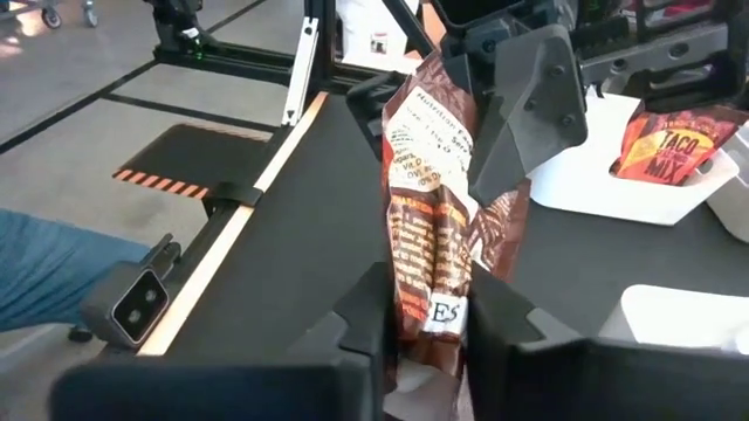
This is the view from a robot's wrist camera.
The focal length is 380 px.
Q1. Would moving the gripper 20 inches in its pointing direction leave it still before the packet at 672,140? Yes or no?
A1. no

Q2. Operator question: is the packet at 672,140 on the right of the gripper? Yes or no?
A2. yes

